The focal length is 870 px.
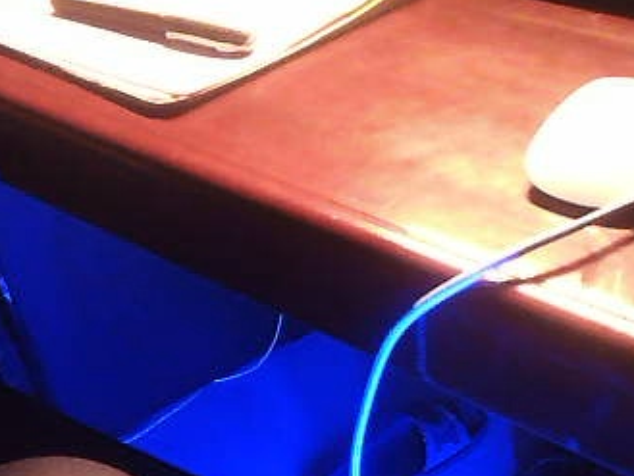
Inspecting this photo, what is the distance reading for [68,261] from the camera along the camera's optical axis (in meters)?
1.165

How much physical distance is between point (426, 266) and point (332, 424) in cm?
103.1

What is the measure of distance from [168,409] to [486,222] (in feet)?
3.665

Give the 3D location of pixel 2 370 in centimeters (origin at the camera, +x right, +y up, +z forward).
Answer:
(-39.8, -17.3, 118.7)

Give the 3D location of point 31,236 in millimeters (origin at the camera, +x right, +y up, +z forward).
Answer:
(-338, 0, 1118)

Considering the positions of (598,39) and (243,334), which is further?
(243,334)

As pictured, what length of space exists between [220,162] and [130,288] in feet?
2.856

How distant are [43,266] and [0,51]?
65.8 centimetres

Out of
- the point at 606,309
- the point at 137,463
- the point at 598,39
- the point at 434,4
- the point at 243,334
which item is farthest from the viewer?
the point at 243,334

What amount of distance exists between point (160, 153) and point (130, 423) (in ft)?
3.284

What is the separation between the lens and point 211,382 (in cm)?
142.8

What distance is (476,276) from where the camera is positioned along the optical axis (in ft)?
1.034

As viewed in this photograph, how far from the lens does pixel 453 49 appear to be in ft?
1.606

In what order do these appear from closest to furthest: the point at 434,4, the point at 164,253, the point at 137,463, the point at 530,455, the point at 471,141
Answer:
the point at 471,141 → the point at 164,253 → the point at 434,4 → the point at 137,463 → the point at 530,455

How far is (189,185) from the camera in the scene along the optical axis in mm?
408

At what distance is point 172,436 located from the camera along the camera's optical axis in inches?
53.06

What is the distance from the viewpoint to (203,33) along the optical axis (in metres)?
0.499

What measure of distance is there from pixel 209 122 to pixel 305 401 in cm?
98.6

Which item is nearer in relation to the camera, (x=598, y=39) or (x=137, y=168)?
(x=137, y=168)

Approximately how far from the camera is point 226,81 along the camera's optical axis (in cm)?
46.3

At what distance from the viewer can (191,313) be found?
4.394 ft

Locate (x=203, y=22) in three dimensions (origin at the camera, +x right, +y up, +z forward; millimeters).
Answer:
(-60, 116, 499)

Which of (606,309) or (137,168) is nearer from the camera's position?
(606,309)
